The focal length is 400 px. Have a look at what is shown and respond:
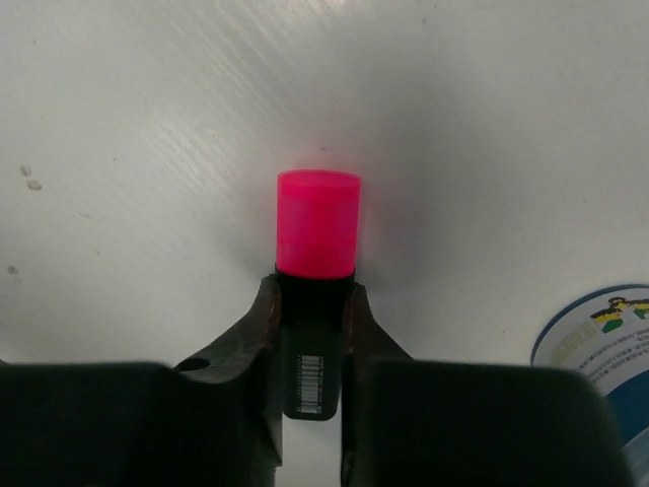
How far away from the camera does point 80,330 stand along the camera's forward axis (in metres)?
0.16

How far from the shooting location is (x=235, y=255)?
14.6 centimetres

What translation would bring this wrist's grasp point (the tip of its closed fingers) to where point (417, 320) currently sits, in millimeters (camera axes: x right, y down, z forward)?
(39, 12, 9)

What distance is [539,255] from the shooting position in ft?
0.48

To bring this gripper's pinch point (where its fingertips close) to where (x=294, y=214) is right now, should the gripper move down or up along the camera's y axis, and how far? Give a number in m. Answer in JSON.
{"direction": "up", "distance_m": 0.027}

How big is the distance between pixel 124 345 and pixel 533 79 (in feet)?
0.59

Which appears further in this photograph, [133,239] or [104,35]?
[133,239]

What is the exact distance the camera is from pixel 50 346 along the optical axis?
16.6 centimetres

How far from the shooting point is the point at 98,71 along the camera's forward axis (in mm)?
120

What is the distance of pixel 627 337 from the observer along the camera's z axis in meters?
0.13

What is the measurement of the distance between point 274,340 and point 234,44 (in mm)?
86

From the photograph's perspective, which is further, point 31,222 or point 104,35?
point 31,222

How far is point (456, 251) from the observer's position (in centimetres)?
14.5

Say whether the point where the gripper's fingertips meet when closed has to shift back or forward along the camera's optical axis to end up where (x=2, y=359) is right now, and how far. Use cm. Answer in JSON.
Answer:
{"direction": "forward", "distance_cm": 2.1}

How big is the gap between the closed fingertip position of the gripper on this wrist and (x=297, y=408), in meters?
0.04

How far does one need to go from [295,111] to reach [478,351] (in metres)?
0.12

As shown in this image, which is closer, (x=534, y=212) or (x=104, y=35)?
(x=104, y=35)

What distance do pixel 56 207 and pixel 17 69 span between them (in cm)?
4.5

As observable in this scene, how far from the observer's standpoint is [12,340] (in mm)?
165

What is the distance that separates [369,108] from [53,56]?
97mm

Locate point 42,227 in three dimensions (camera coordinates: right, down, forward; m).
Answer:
(-0.105, -0.005, 0.142)

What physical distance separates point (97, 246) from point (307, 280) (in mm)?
80

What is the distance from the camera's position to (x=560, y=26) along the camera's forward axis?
113 millimetres

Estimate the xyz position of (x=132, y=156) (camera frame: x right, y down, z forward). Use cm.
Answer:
(-6.7, -2.8, 13.1)

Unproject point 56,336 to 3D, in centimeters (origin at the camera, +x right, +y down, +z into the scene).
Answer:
(-11.5, 4.0, 16.4)
